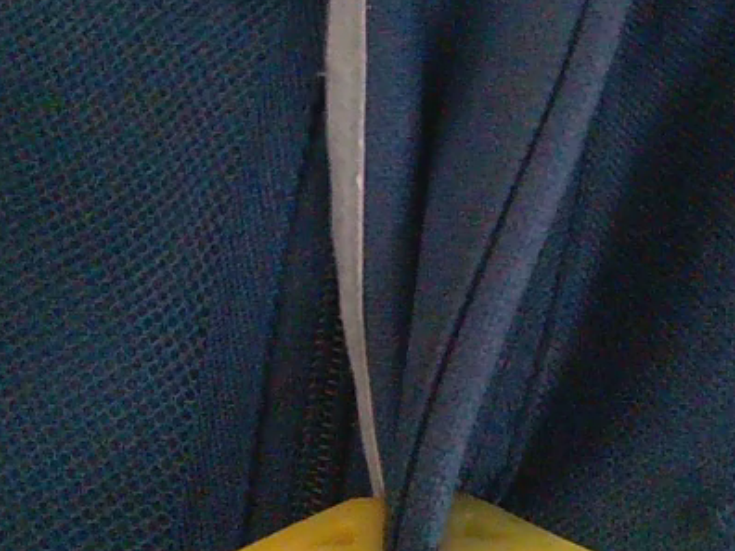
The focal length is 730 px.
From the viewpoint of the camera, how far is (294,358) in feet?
0.352

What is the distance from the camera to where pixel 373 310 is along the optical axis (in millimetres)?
91

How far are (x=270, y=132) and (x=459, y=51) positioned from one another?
0.107 ft

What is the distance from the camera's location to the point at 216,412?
4.20 inches

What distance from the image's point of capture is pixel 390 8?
0.314 ft

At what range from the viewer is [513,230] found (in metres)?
0.078

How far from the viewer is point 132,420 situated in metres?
0.107

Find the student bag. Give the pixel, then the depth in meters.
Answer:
(41, 292), 0.112 meters

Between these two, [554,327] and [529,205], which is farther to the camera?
[554,327]

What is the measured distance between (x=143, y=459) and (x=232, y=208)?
0.039 meters

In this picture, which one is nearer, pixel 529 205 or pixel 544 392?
pixel 529 205

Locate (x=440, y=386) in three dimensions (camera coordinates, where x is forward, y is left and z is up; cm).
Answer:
(7.8, -0.8, -1.2)

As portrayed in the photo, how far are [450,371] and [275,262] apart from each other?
0.131 feet

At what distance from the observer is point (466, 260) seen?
0.081 m

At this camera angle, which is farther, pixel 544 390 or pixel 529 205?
pixel 544 390

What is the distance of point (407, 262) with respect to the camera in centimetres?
9.3

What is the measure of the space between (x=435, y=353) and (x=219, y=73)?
6.3 cm

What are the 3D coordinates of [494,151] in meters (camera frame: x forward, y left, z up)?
(0.084, -0.015, 0.015)
